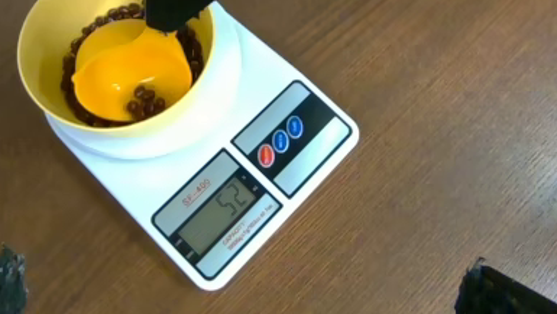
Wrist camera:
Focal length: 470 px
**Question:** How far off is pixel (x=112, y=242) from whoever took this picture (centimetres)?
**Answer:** 31.6

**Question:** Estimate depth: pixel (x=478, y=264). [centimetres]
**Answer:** 32.3

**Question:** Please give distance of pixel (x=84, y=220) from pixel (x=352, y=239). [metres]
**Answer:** 0.183

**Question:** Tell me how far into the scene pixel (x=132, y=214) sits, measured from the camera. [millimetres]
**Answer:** 300

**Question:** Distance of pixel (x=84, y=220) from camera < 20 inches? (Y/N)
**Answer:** Y

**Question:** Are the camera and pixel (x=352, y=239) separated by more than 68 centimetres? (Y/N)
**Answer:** N

